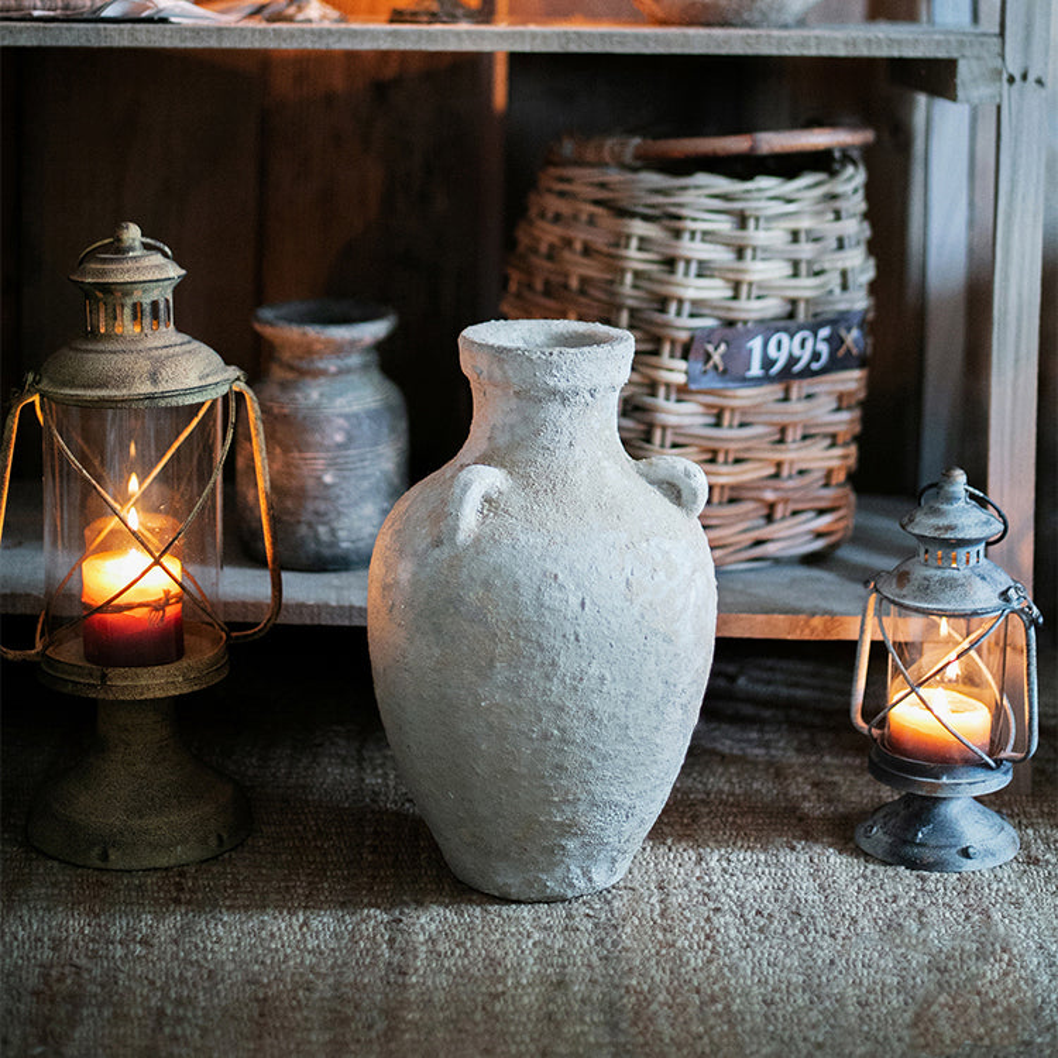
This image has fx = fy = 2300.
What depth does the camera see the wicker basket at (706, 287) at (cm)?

159.2 centimeters

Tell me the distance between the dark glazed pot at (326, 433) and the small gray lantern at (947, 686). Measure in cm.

46.3 centimeters

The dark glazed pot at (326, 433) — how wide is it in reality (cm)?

11.6 centimeters

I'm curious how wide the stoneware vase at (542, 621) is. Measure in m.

0.209 meters

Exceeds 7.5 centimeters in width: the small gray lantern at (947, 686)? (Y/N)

Y

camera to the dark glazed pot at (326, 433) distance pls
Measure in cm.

161.6 centimeters

